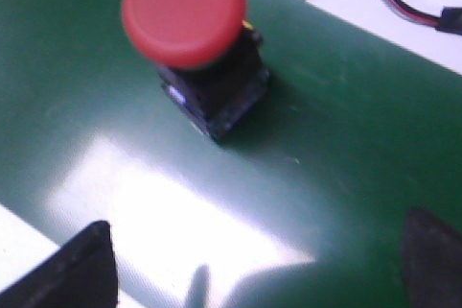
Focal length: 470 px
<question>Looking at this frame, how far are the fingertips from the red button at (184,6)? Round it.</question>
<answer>About 7 cm.</answer>
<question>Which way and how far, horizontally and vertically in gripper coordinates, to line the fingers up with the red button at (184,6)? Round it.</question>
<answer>2 cm left, 6 cm up.</answer>
